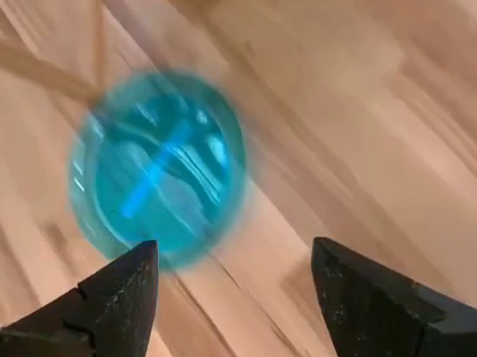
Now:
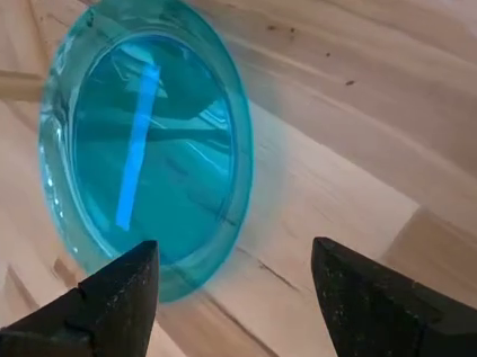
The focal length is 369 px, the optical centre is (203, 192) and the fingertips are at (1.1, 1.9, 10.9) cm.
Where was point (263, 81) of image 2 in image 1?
[255, 161]
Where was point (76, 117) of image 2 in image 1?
[114, 126]
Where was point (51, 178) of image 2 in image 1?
[83, 169]
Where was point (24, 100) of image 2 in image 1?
[69, 97]
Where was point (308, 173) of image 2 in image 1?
[265, 222]
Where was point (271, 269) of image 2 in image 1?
[229, 274]
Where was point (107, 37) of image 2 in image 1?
[162, 91]
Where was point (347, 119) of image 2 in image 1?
[292, 199]
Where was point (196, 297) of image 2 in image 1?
[173, 282]
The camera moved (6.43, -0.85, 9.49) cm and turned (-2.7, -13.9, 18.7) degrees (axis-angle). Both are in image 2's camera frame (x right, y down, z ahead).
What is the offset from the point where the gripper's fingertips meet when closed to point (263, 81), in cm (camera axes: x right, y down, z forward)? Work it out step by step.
Match in image 1: (255, 161)
Lens distortion: small
With the camera's turn undone = (255, 161) rotated by (2.7, 13.9, -18.7) degrees = (333, 110)
Parallax in x = 333 - 263 = 70 px
Pixels from centre = 333 - 203 = 130 px
Depth = (focal length * move right - pixels from centre * move ahead) / parallax = (369 * 6.43 - 130 * 9.49) / 70 = (2372.67 - 1233.7) / 70 = 1138.97 / 70 = 16.3 cm
Right of the camera = (x - centre x) * depth / focal length = (263 - 203) * 16.3 / 369 = 2.7 cm
Down from the camera = (y - centre y) * depth / focal length = (81 - 192) * 16.3 / 369 = -4.9 cm
Offset = (right, down, depth) - fingertips = (2.7, -4.9, 16.3) - (1.1, 1.9, 10.9) = (1.6, -6.8, 5.4) cm
If I closed now, would that point be between the fingertips? no
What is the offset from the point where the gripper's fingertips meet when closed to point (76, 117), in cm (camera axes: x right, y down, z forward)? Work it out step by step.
Match in image 1: (114, 126)
Lens distortion: small
With the camera's turn undone = (114, 126) rotated by (2.7, 13.9, -18.7) degrees = (185, 128)
Parallax in x = 185 - 76 = 109 px
Pixels from centre = 185 - 203 = -18 px
Depth = (focal length * move right - pixels from centre * move ahead) / parallax = (369 * 6.43 - (-18) * 9.49) / 109 = (2372.67 - (-170.82)) / 109 = 2543.49 / 109 = 23.3 cm
Right of the camera = (x - centre x) * depth / focal length = (76 - 203) * 23.3 / 369 = -8.0 cm
Down from the camera = (y - centre y) * depth / focal length = (117 - 192) * 23.3 / 369 = -4.7 cm
Offset = (right, down, depth) - fingertips = (-8.0, -4.7, 23.3) - (1.1, 1.9, 10.9) = (-9.1, -6.6, 12.4) cm
If I closed now, would that point be between the fingertips? no
